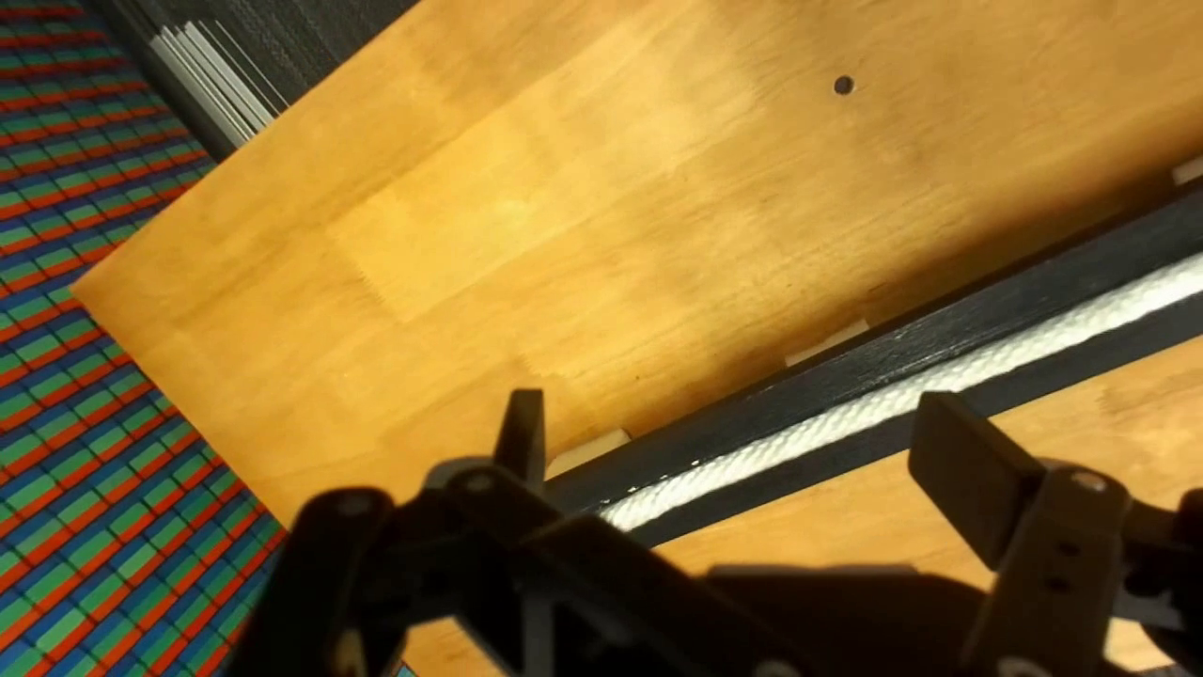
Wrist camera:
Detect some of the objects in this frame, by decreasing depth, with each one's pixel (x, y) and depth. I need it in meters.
1. small wooden block: [577, 456], 0.472 m
2. white rope: [1113, 309], 0.318 m
3. black wooden beam: [1121, 250], 0.308 m

